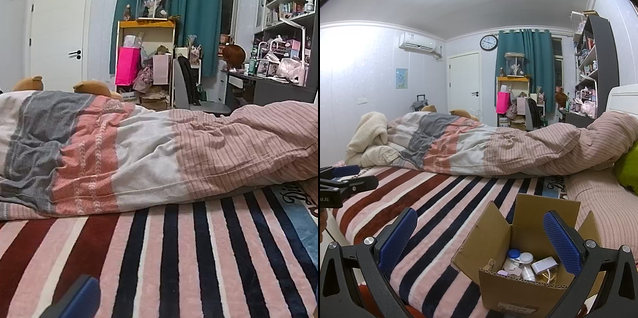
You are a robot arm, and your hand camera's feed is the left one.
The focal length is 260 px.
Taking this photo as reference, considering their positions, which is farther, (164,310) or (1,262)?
(1,262)

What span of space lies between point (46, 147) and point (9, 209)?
18.2 centimetres

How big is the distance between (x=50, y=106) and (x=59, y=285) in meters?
0.51

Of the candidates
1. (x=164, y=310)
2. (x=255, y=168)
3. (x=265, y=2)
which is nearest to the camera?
(x=164, y=310)

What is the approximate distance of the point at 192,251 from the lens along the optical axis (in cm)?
45.7

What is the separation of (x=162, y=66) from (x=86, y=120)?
6.563 ft

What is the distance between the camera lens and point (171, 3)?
2.48 metres

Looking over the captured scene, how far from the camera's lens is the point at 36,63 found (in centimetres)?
292.2

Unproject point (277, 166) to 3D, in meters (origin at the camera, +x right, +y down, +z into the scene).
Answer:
(0.276, 0.011, 0.560)

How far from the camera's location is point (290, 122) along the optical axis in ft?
1.89

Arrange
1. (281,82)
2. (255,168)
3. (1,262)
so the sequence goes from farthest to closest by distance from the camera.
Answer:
1. (281,82)
2. (255,168)
3. (1,262)

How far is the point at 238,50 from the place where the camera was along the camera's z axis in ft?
7.24

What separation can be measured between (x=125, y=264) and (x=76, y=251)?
0.346ft

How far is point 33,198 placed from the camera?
0.56 meters

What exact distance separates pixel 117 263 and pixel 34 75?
3266 mm

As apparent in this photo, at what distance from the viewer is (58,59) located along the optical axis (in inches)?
114.02

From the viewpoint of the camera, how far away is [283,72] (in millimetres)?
1488

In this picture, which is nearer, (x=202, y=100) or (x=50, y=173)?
(x=50, y=173)

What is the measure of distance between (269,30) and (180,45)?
37.78 inches

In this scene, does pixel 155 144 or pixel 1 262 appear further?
pixel 155 144

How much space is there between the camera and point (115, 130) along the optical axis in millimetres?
641

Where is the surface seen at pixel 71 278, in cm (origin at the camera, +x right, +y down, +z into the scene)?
(-15.7, 19.2, 38.6)

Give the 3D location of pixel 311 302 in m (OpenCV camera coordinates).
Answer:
(0.240, 0.228, 0.314)
